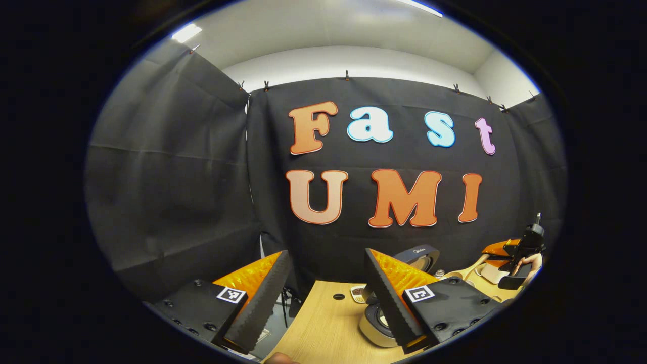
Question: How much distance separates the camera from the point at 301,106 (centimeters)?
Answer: 80.3 cm

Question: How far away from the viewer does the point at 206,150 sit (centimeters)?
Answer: 56.2 cm

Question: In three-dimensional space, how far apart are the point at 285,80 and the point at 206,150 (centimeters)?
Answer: 71.7 cm

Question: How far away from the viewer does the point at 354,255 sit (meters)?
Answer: 0.749 m

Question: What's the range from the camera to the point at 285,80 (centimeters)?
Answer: 83.7 cm

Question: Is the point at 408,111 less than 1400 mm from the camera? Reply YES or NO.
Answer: YES

